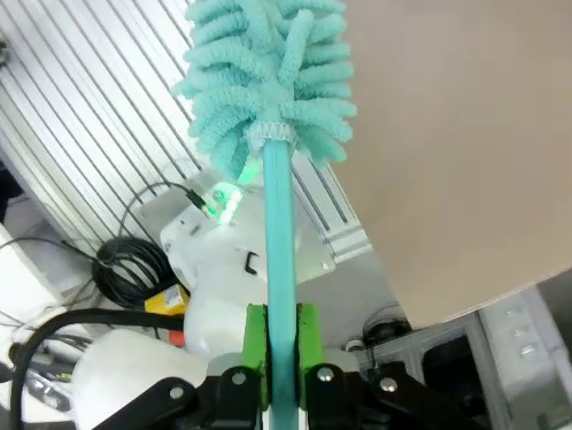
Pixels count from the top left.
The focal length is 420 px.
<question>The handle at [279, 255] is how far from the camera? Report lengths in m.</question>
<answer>0.13</answer>
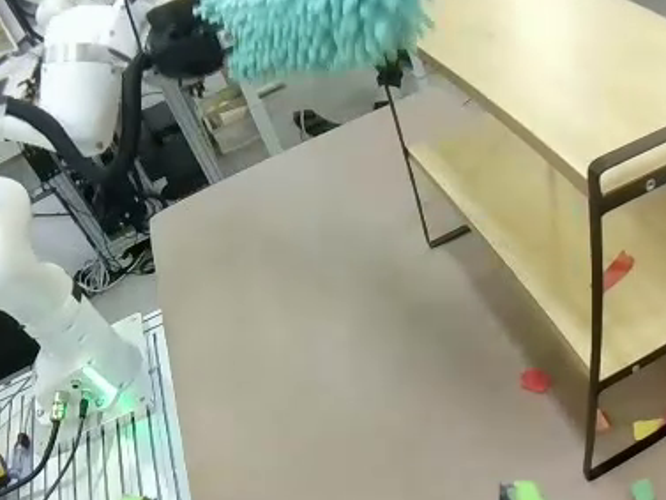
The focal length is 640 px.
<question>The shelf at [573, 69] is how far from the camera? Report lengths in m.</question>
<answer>0.45</answer>
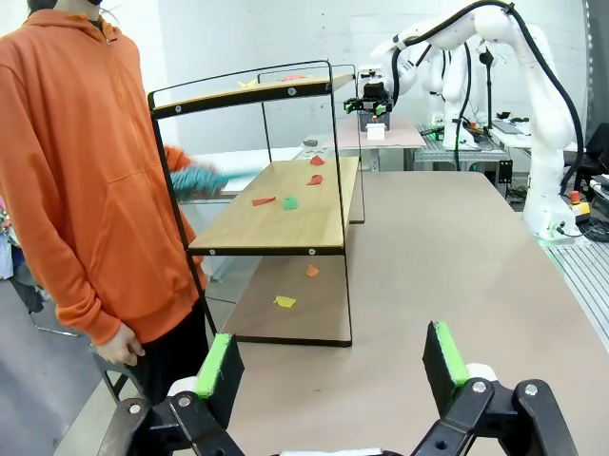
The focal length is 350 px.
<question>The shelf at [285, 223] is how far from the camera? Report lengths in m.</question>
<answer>0.46</answer>
